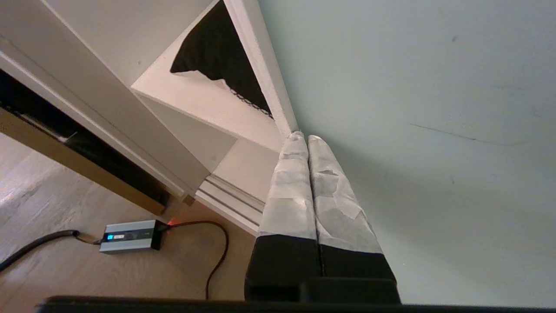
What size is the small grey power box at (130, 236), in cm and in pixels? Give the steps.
True size: about 23.3 cm
Opposite edges: (102, 239), (162, 234)
Size in pixels = sqrt((162 - 102)^2 + (239 - 234)^2) = 60 px
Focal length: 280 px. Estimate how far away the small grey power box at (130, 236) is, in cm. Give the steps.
Depth = focal length * true size / size in pixels = 280 * 23.3 / 60 = 108.7 cm
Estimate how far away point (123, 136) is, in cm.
70.5
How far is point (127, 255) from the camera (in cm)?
104.0
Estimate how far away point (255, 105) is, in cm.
47.5
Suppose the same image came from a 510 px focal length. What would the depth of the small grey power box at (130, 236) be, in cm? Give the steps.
Depth = focal length * true size / size in pixels = 510 * 23.3 / 60 = 198.1 cm
